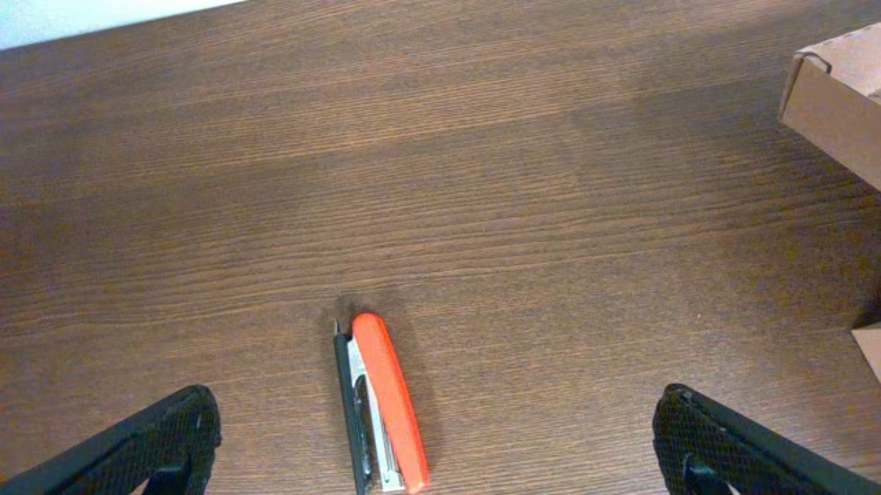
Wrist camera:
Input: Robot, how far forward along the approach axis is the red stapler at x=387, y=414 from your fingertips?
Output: roughly 0.117 m
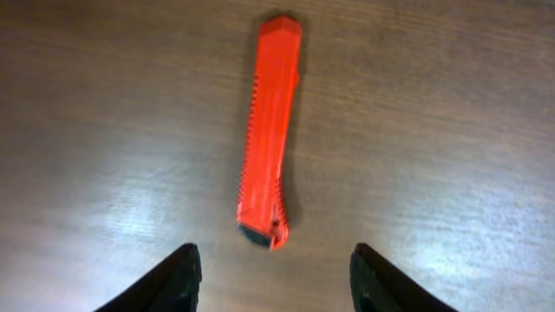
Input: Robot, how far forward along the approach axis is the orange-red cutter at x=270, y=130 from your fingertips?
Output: roughly 0.088 m
